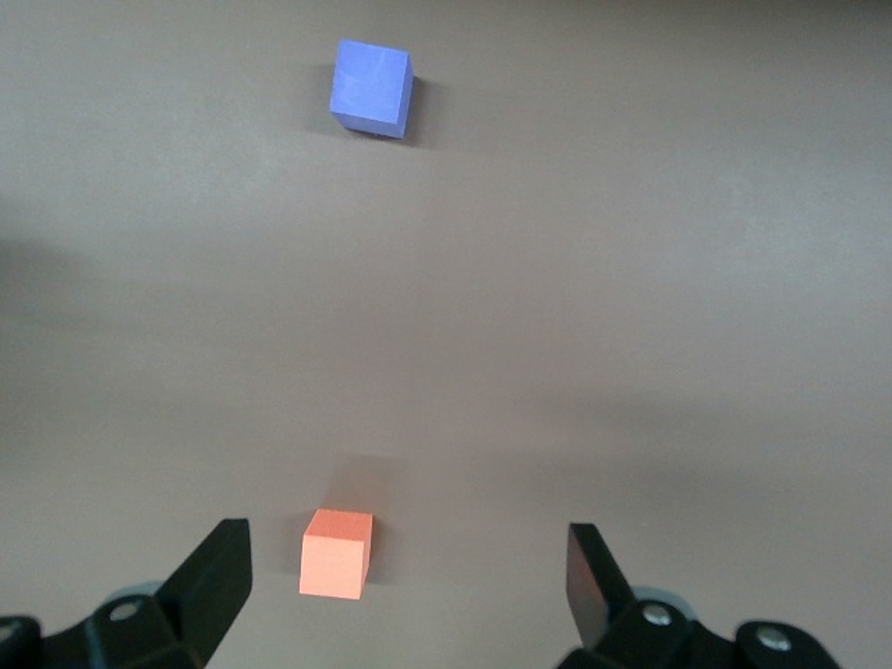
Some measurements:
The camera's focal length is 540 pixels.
If you spun the picture half a turn, which of the orange block at column 336, row 551 or the blue block at column 372, row 75 would sit lower in the frame? the blue block
If the picture loses rows of pixels from its bottom, does the orange block at column 336, row 551 outlast the blue block at column 372, row 75? no
